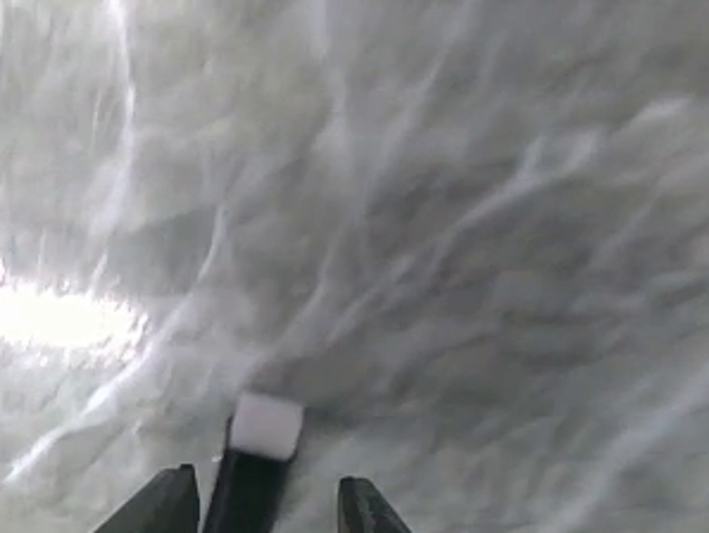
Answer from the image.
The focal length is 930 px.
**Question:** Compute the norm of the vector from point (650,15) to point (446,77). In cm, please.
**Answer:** 3.4

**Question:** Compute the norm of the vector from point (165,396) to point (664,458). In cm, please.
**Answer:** 9.8

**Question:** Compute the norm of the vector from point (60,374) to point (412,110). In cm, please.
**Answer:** 7.9

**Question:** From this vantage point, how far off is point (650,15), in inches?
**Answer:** 6.2

